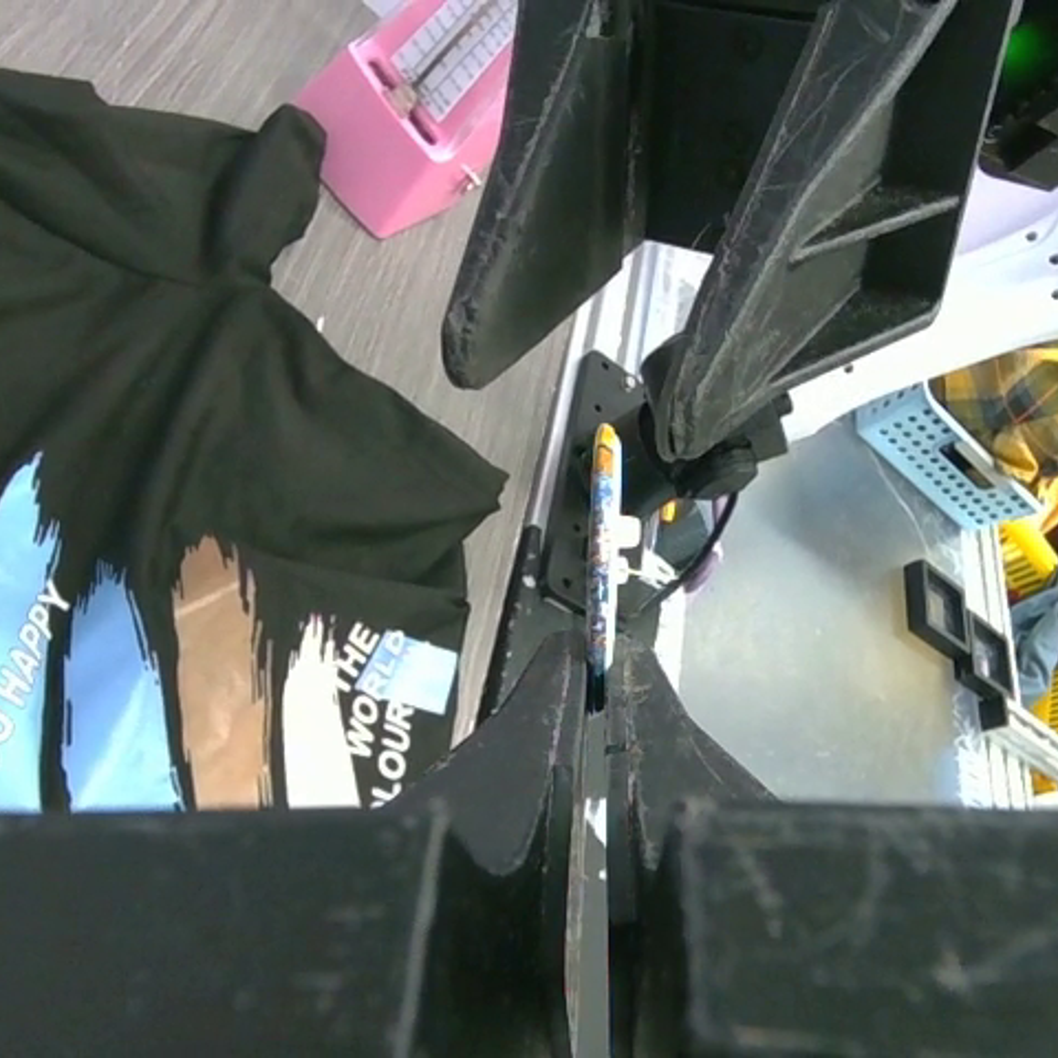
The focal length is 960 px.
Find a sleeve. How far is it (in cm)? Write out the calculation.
Pixel: (175, 192)
Edge pixels: (55, 233), (74, 82)
Span in pixels = sqrt((74 - 55)^2 + (233 - 82)^2) = 152 px
Physical span: about 7.2 cm
Distance from the camera = focal length * physical span / span in pixels = 960 * 7.2 / 152 = 45.5 cm
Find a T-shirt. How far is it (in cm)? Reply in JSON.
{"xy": [71, 527], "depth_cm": 38.4}
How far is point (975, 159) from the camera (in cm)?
17.3
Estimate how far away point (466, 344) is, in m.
0.159
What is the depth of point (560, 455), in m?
0.612
